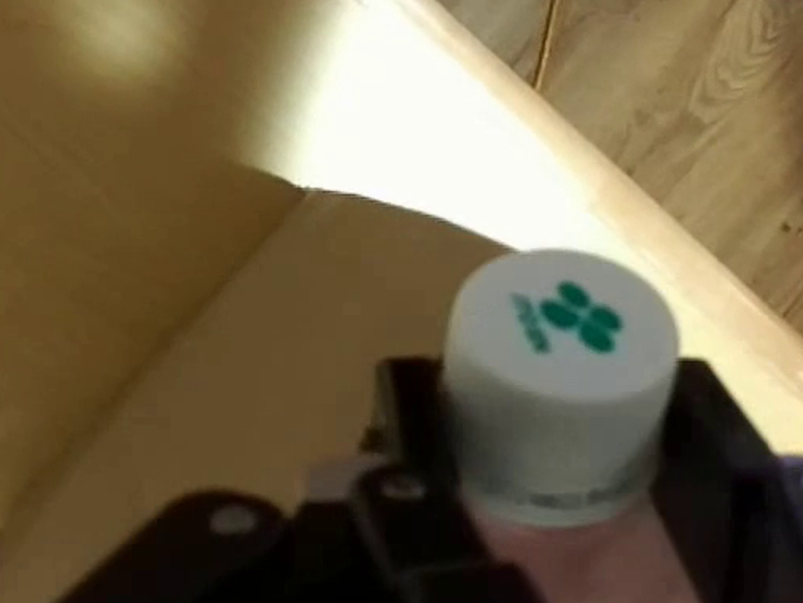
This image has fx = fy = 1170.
To pick up the white cap, how wide is it across (cm)?
=> ~2.8 centimetres.
Tell me the distance from the viewpoint to the white cap. Report lengths in cm.
=> ~14.5 centimetres.
